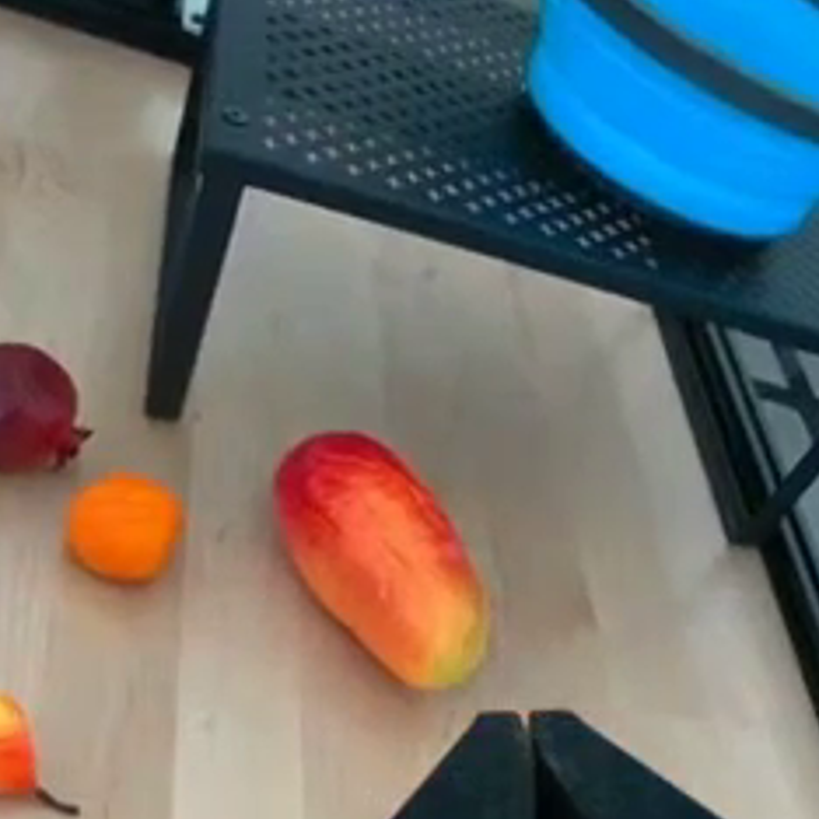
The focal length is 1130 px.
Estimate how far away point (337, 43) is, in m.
0.477
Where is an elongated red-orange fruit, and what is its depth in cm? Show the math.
Position in the image: (372, 537)
Endpoints: (286, 455), (481, 651)
Size in pixels = √((481 − 286)² + (651 − 455)²) = 276 px
True size ≈ 11.1 cm
Depth = focal length × true size ÷ size in pixels = 1130 × 11.1 ÷ 276 = 45.4 cm
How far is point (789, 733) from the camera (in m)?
0.518
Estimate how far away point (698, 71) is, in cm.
40.2
